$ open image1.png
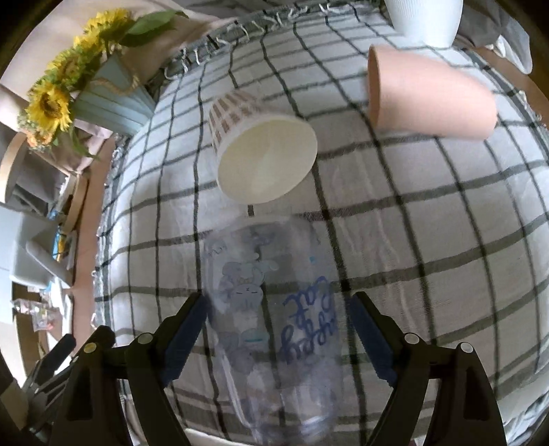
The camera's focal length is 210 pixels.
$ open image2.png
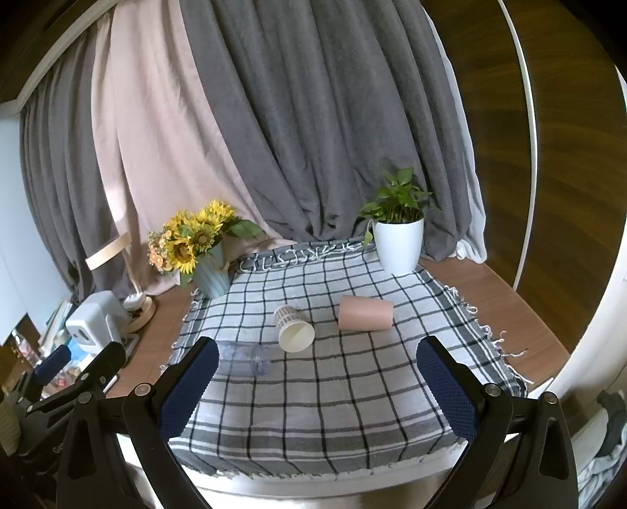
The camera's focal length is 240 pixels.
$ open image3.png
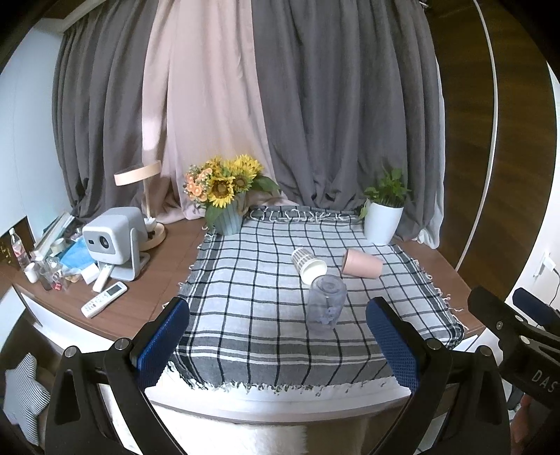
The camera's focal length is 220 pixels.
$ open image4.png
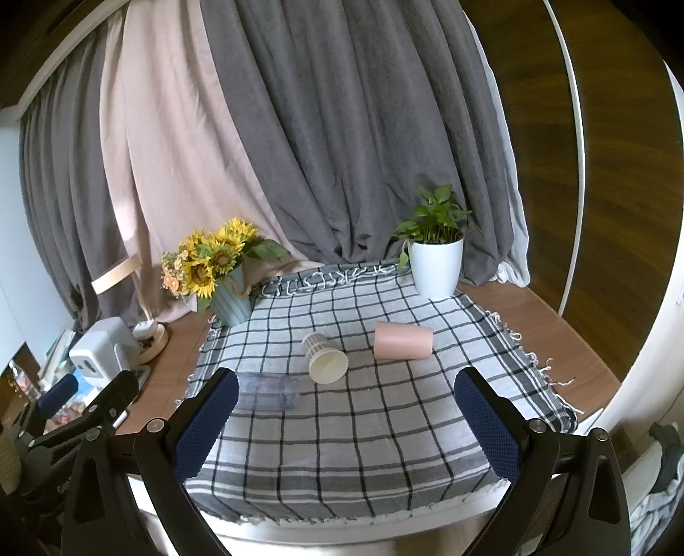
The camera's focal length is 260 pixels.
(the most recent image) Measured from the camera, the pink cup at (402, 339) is 459 millimeters away.
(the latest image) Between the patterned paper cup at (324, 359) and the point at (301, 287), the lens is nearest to the patterned paper cup at (324, 359).
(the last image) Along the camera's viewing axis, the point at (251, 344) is 607 millimeters out.
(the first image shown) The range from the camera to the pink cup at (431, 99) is 97 millimeters.
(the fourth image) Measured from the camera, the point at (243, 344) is 612 millimeters away.
